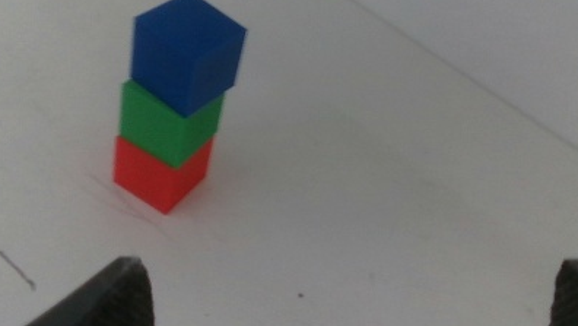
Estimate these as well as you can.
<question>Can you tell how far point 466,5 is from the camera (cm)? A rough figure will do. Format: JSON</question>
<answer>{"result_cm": 67}</answer>
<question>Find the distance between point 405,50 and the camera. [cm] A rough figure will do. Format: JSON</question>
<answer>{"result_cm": 72}</answer>
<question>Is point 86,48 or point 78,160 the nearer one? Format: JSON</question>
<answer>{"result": "point 78,160"}</answer>
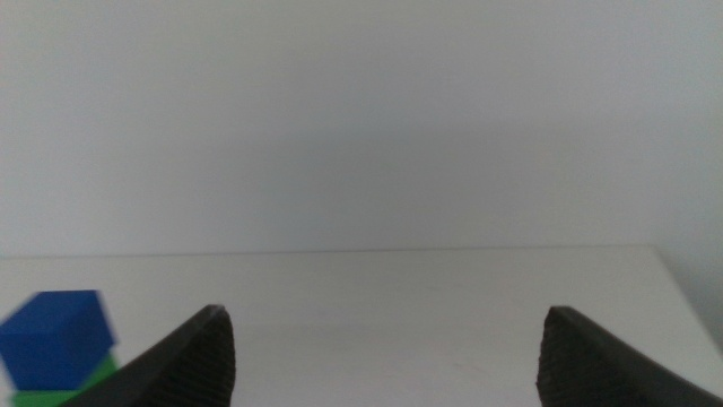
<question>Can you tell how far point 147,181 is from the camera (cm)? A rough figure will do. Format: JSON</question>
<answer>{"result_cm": 71}</answer>
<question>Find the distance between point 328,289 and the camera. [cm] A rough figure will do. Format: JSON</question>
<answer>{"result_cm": 63}</answer>
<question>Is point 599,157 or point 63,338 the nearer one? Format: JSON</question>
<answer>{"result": "point 63,338"}</answer>
